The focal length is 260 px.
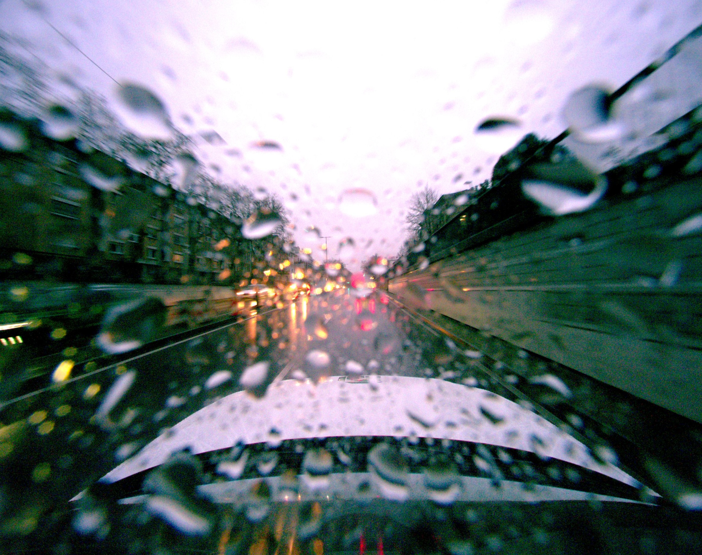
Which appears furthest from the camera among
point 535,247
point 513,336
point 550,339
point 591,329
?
point 513,336

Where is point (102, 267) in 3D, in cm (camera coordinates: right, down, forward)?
(-2698, -84, 2793)

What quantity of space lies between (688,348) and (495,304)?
10.7 feet

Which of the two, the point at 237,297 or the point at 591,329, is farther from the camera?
the point at 237,297

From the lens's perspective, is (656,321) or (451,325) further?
(451,325)

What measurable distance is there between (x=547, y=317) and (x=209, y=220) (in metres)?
9.23

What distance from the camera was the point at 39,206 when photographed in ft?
74.6

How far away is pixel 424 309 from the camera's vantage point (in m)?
12.0

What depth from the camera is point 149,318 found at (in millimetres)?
7905

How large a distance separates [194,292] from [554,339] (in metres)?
9.24

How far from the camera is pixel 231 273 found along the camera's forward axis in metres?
10.3

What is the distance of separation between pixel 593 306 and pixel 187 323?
9.78 meters

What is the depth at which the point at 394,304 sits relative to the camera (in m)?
15.9

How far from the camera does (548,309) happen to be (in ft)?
13.4

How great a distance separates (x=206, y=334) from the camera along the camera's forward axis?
27.4ft

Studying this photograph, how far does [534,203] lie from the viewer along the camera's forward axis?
460 centimetres

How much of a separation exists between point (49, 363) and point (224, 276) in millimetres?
5986

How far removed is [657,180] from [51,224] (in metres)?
36.9

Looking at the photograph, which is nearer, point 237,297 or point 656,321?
point 656,321

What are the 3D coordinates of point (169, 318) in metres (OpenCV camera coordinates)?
(-5.77, 1.31, 8.12)

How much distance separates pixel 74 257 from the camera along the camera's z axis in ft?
82.8

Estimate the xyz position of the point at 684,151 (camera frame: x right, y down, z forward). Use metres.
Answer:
(2.82, -1.05, 2.26)

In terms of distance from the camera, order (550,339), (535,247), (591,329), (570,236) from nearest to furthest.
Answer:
(591,329) → (570,236) → (550,339) → (535,247)
